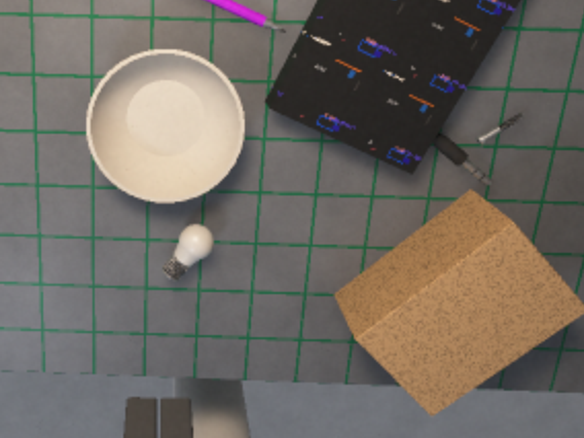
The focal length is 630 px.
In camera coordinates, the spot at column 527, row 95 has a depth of fifty centimetres.
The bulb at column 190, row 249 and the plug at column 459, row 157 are twenty-one centimetres apart.
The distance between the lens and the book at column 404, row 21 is forty-four centimetres.
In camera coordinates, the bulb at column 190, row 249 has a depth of forty-eight centimetres.
